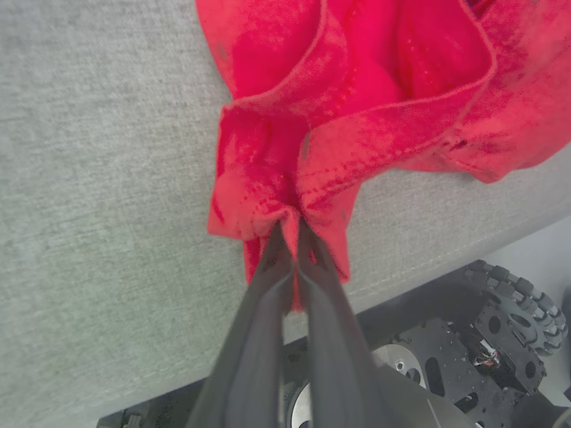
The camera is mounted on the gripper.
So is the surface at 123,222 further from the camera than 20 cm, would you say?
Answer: No.
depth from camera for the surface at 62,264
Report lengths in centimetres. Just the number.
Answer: 10.9
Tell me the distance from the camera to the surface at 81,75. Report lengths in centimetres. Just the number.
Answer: 10.1
